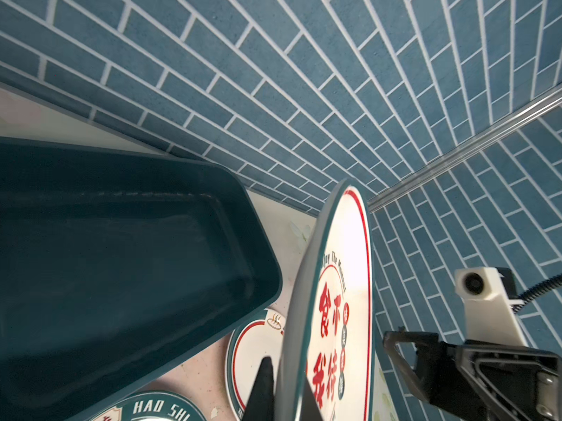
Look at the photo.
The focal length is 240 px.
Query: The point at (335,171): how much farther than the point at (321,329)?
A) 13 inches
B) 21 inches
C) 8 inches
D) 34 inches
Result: B)
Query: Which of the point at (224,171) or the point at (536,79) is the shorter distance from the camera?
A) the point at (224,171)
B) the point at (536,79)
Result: A)
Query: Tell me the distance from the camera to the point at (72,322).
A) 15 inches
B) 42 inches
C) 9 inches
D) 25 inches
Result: C)
